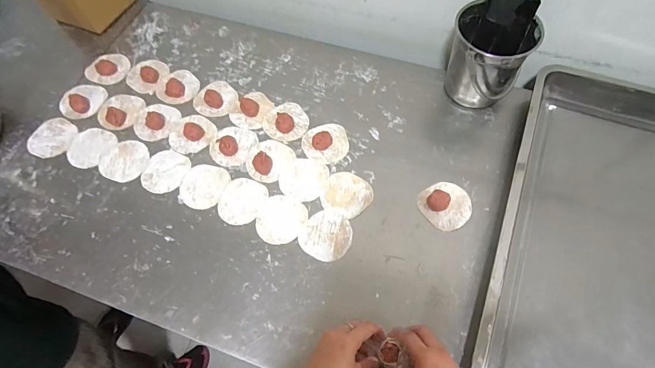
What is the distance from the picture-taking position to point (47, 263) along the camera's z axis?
561mm

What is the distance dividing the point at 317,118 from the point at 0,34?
708 millimetres

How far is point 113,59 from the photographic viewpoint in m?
0.742

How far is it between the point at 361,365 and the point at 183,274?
301 millimetres

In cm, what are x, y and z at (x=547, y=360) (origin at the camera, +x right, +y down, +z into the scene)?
(29.9, 24.0, 44.6)

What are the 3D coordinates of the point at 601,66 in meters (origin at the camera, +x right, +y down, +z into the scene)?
(0.492, -0.211, 0.616)

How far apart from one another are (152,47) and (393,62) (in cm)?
50.3

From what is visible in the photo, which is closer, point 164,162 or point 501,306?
point 501,306

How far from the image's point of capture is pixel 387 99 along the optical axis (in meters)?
0.667

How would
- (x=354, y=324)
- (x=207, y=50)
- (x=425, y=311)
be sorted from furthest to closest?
(x=207, y=50) → (x=425, y=311) → (x=354, y=324)

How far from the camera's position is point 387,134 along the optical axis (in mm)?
632

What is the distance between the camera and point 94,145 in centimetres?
65.6

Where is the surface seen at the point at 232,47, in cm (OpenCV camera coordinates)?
(-19.6, -28.3, 75.4)

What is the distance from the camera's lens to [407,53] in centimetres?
72.1

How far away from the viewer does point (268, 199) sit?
22.99 inches

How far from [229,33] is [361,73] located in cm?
30.2

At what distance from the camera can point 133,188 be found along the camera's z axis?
616mm

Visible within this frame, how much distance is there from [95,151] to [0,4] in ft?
1.493

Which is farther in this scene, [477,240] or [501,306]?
[477,240]

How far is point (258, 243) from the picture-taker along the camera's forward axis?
55.2 centimetres

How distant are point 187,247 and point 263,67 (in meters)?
0.386

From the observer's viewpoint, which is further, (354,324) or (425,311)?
(425,311)

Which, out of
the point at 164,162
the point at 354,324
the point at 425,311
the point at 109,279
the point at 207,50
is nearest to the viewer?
the point at 354,324
